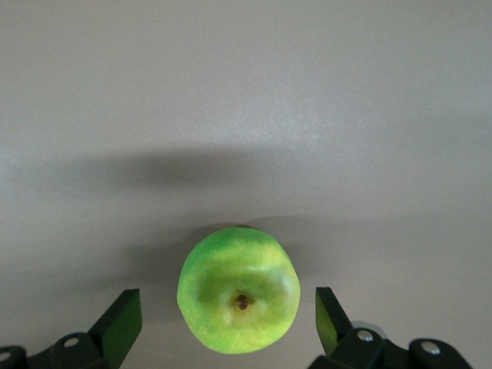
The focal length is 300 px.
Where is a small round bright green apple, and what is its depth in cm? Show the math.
Position in the image: (240, 288)
Endpoints: (213, 233), (262, 347)
Apparent size = sqrt((262 - 213)^2 + (347 - 233)^2) = 124 px
Physical size: about 7.9 cm
Depth = focal length * physical size / apparent size = 300 * 7.9 / 124 = 19.1 cm
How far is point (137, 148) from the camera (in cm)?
23.3
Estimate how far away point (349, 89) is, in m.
0.237
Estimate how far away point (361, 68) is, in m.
0.235
